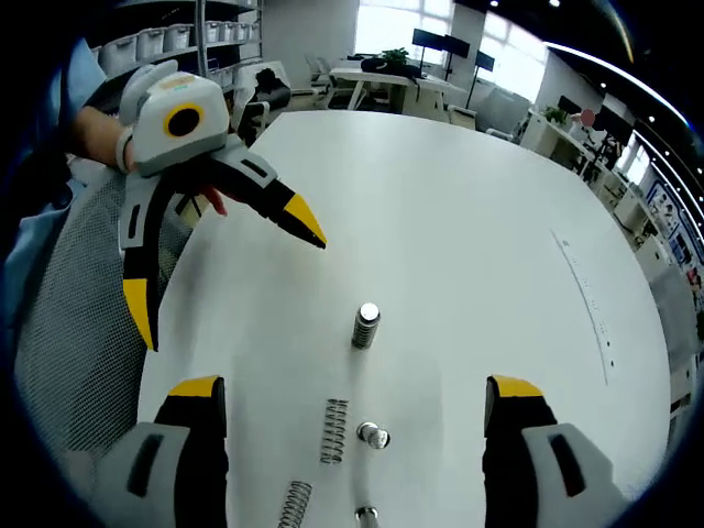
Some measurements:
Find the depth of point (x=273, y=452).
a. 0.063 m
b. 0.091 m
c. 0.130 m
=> c.
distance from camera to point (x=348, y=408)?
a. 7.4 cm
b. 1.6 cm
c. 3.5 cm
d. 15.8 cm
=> d.
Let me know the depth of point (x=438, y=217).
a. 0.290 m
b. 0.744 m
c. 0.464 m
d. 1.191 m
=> a.
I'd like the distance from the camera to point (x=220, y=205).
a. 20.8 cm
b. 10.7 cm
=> a.
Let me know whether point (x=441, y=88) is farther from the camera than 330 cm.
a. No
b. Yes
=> a.
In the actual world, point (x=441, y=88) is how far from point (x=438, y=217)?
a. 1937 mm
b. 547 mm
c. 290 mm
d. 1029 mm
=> a.
